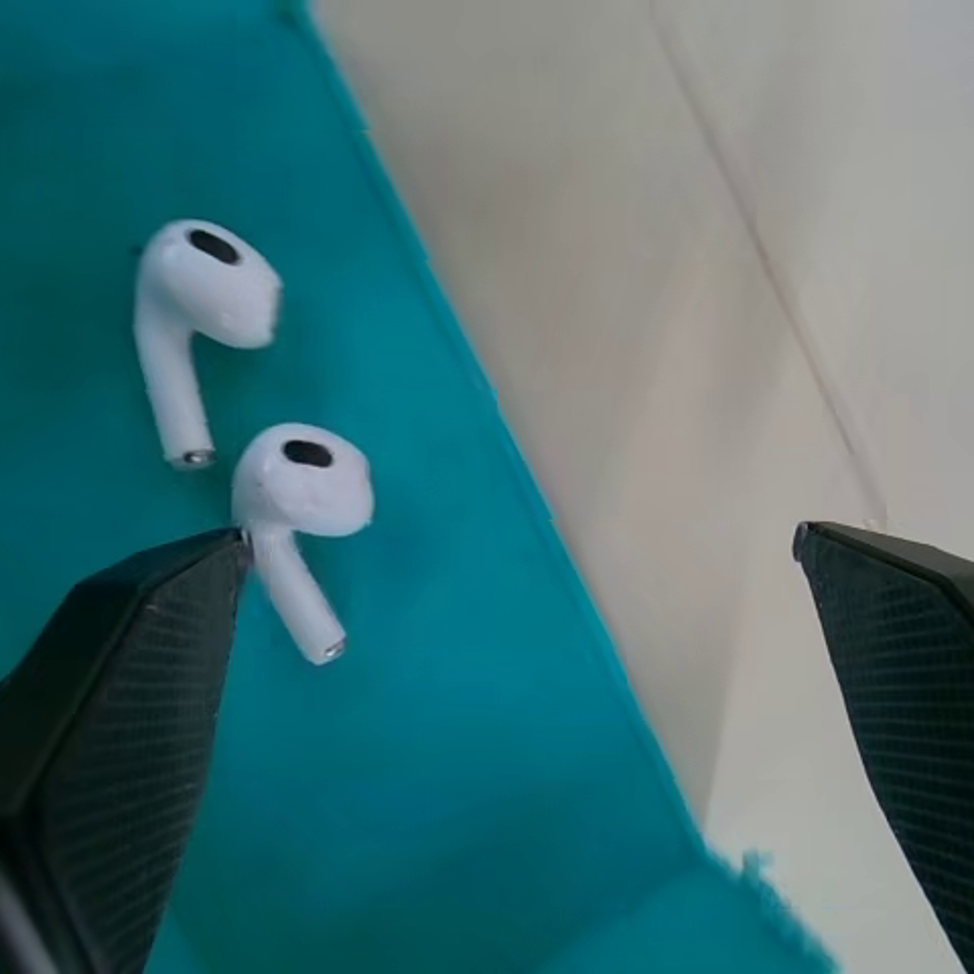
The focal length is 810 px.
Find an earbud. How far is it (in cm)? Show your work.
Location: (301, 481)
Edges: (303, 425), (303, 654)
Span in pixels = 654 - 425 = 229 px
Physical span ≈ 4.4 cm
Depth = focal length × physical span / span in pixels = 810 × 4.4 / 229 = 15.6 cm
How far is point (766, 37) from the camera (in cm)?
20.1
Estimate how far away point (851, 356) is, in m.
0.205
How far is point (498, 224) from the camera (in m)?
0.179
